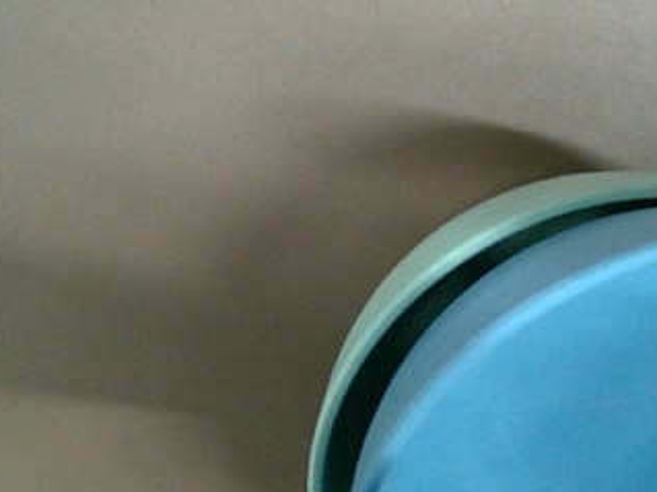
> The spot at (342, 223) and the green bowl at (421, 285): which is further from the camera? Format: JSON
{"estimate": "spot at (342, 223)"}
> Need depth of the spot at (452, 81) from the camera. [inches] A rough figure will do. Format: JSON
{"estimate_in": 7}
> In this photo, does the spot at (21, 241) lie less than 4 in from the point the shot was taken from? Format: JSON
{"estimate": false}
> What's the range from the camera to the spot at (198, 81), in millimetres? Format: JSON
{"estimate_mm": 189}
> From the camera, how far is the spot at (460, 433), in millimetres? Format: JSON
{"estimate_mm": 184}
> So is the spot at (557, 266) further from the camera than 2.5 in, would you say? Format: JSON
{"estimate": true}
